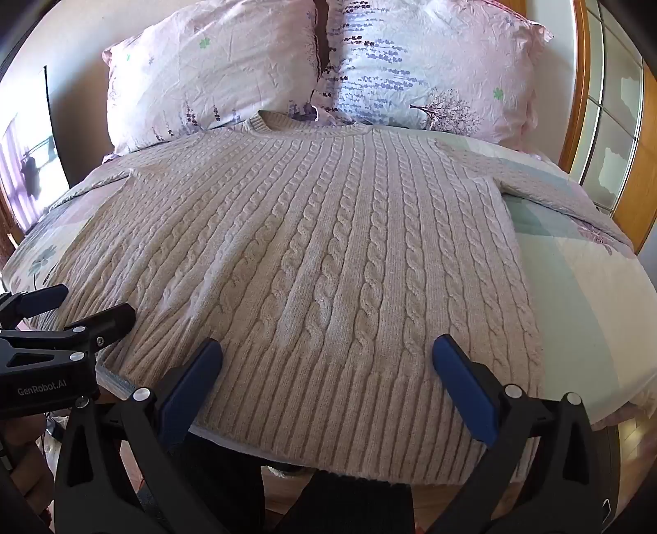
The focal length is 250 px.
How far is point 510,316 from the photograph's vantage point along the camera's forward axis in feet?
0.372

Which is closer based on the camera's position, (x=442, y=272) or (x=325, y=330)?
(x=325, y=330)

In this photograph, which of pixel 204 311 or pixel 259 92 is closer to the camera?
pixel 204 311

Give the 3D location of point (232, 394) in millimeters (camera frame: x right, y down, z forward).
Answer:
(-41, 55, 94)

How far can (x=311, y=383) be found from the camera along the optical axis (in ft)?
0.327

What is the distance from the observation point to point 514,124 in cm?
33.3

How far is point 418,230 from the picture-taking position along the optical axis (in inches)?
6.79

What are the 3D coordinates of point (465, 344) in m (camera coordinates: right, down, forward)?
(0.067, 0.037, 0.107)

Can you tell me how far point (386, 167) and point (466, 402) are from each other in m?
0.244

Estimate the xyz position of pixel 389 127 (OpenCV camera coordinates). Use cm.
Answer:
(11.0, -24.8, 38.6)

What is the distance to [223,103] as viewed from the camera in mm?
372

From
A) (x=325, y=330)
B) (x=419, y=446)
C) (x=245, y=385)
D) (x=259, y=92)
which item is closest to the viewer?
(x=419, y=446)

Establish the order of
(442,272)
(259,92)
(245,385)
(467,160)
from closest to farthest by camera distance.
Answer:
(245,385), (442,272), (467,160), (259,92)

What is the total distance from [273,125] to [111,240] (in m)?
0.343

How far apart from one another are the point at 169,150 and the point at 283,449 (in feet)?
1.598

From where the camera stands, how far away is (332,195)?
208 mm

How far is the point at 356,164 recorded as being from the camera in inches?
10.37

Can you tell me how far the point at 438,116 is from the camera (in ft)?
1.202

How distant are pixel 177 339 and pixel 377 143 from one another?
1.104 ft

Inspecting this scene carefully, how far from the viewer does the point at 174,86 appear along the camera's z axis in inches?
12.77

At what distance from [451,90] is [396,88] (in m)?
0.101

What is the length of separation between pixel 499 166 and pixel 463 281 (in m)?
0.301

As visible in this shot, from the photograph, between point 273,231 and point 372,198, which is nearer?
point 273,231
